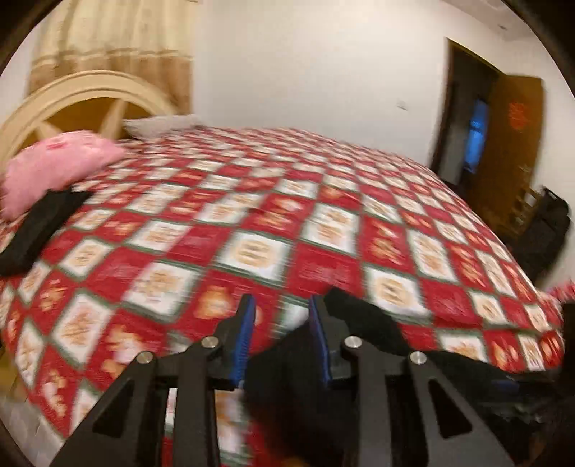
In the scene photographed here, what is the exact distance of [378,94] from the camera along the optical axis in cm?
161.5

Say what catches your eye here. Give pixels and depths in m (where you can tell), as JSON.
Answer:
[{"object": "black bag", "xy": [546, 230]}, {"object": "folded black garment", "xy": [39, 226]}, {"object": "pink pillow", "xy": [54, 165]}, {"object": "cream headboard", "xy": [90, 104]}, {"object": "grey pillow", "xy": [161, 124], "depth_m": 1.148}, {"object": "pants", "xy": [363, 323], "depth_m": 0.173}]

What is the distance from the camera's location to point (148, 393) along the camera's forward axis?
0.152 feet

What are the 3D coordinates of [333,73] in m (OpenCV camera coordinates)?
(0.498, -1.629, 1.580)

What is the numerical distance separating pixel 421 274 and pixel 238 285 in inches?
10.44

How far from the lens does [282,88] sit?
1.73 meters

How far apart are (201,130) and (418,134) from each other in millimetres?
2046

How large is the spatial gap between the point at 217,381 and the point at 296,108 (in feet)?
7.33

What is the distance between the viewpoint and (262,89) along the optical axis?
1.75 m

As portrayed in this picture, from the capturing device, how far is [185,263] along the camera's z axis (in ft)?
0.87

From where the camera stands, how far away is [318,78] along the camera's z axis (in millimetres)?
1632

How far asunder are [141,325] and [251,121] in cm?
220.6

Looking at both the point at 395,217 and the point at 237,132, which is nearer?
the point at 395,217

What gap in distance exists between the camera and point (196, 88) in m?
1.59

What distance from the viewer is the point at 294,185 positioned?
491 mm

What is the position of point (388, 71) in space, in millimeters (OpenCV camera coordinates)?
(1052, -1691, 1451)

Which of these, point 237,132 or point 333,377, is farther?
point 237,132
